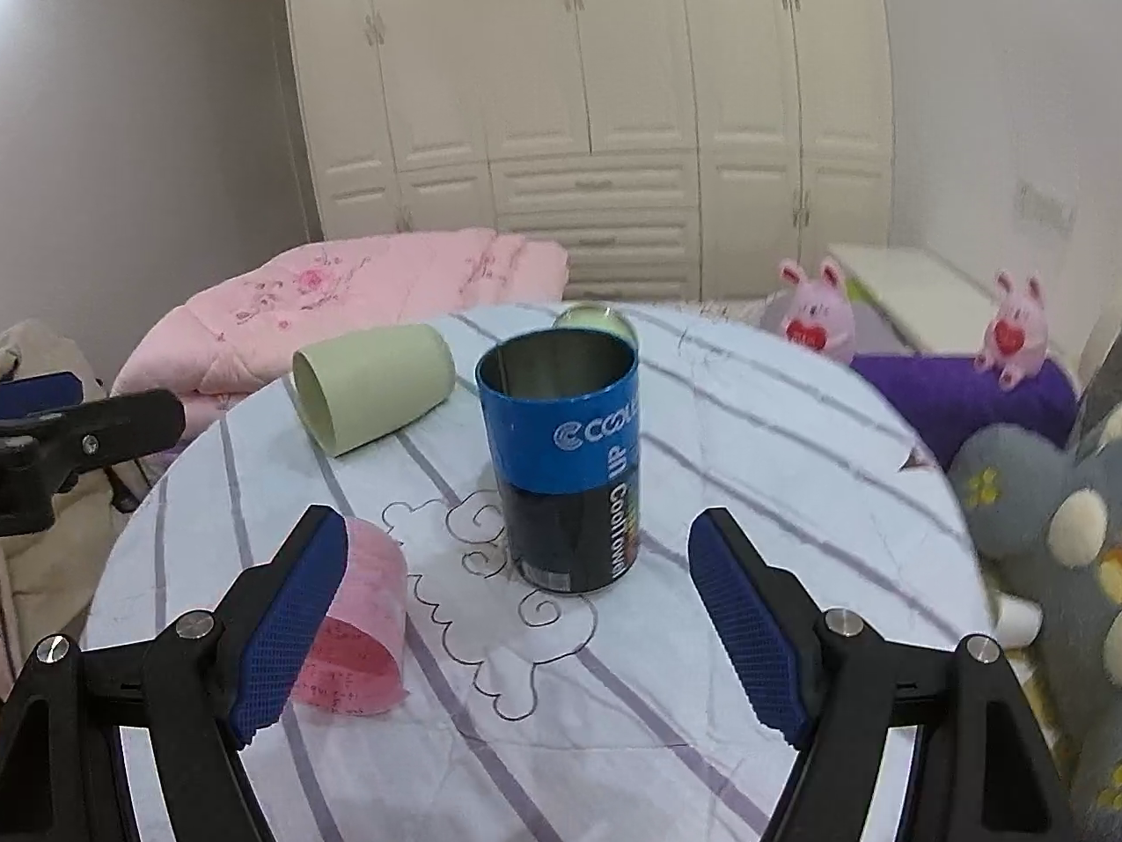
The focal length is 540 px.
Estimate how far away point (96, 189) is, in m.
1.98
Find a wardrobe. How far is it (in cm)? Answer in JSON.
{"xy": [586, 11], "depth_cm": 164.5}
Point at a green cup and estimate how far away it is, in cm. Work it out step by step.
Pixel: (361, 385)
Endpoints: (353, 332), (394, 430)
Size in the image = √((394 - 353)² + (430 - 332)²) = 106 px
Real size ≈ 7.5 cm
Depth = focal length × real size / size in the image = 540 × 7.5 / 106 = 38.2 cm
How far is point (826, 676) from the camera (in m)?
0.06
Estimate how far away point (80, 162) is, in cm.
185.4
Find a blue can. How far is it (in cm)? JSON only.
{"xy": [576, 540], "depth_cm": 22.3}
